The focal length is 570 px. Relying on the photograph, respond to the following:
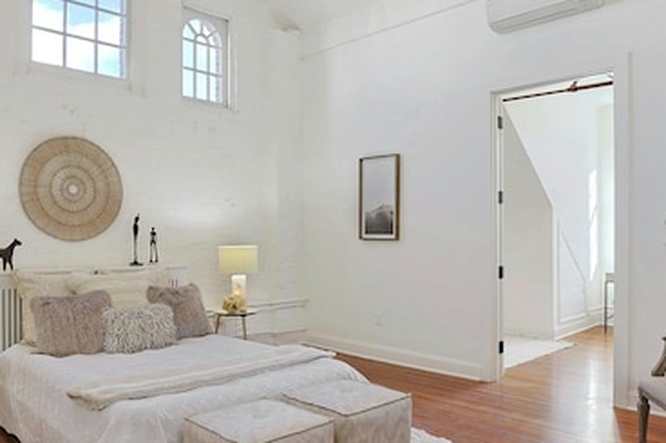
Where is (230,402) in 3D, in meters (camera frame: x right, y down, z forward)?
(-0.50, 0.87, 2.67)

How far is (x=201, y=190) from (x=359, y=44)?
2.19 m

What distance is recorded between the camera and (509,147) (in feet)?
21.3

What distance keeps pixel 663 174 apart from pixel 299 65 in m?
3.86

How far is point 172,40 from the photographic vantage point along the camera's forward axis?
17.7 feet

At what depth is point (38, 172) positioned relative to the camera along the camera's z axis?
4.43 metres

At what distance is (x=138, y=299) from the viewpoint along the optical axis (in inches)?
156

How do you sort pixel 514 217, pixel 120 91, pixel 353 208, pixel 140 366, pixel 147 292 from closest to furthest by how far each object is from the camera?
pixel 140 366 < pixel 147 292 < pixel 120 91 < pixel 353 208 < pixel 514 217

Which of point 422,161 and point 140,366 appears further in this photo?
point 422,161

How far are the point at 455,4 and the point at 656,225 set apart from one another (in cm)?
246

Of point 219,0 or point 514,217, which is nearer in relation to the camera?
point 219,0

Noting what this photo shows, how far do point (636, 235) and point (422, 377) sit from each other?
2027 mm

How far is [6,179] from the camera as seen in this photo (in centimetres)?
427

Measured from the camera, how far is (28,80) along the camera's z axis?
4426 millimetres

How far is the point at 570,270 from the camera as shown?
281 inches

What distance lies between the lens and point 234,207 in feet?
19.3

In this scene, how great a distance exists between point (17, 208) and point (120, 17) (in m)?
2.03

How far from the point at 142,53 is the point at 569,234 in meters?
5.39

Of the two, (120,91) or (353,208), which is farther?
(353,208)

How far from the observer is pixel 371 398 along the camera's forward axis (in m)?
2.78

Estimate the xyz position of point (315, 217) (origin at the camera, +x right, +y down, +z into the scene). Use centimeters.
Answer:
(-20, -4, 627)

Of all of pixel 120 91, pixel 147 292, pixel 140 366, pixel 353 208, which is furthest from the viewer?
pixel 353 208

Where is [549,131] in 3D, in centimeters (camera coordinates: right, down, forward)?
(251, -105, 683)
